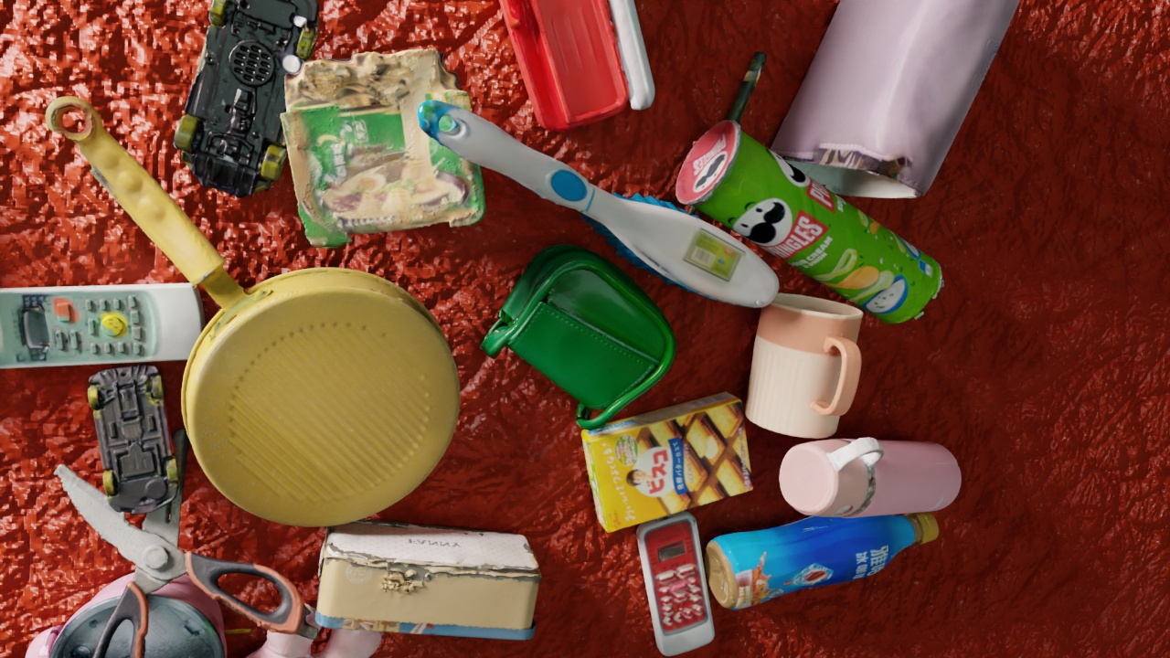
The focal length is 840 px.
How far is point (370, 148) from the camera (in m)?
0.52
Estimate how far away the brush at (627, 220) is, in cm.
59.8
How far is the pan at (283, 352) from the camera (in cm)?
59.3
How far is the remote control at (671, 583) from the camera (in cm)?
76.1
